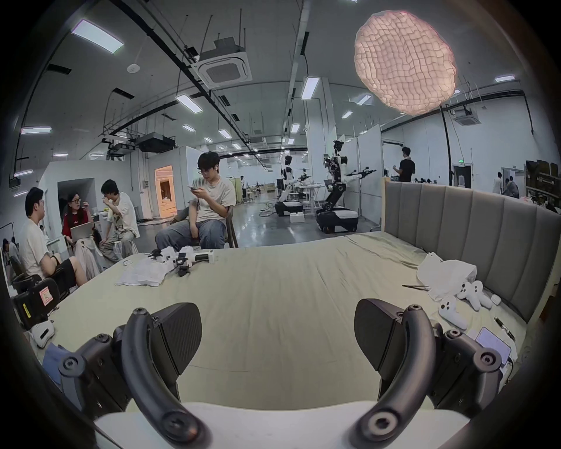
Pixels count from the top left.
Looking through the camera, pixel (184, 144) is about 6.45 m away.
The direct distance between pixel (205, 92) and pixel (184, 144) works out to 4.12 m.
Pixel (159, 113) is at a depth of 4.64 m.
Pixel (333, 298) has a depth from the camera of 0.50 m.
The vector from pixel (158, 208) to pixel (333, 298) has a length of 7.98 m.
